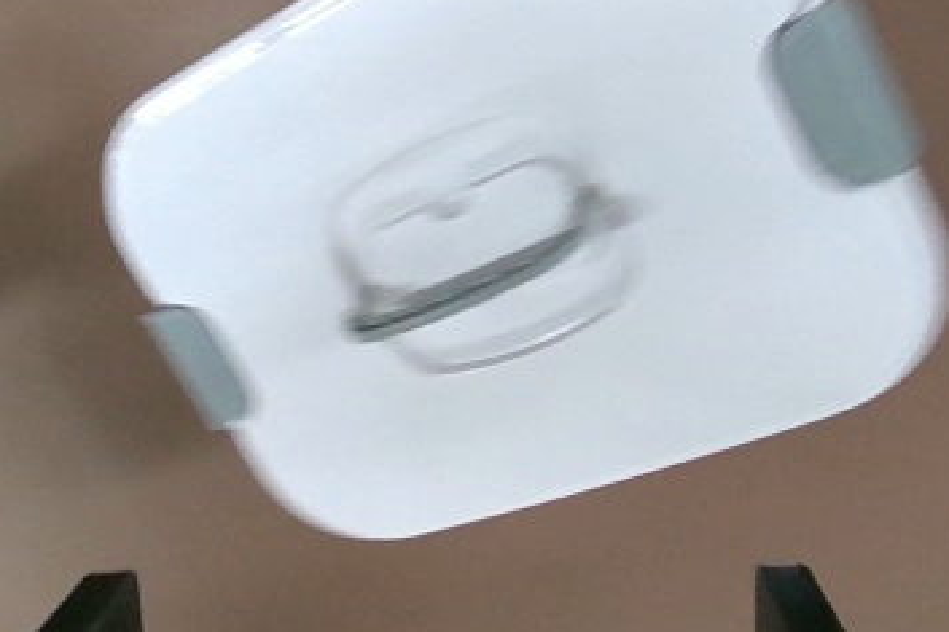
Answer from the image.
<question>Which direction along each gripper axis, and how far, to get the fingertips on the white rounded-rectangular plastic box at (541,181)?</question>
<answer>right by 2.2 centimetres / up by 4.1 centimetres / forward by 25.4 centimetres</answer>
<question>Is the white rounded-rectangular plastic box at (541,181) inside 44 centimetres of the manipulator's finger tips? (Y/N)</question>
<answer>Y</answer>
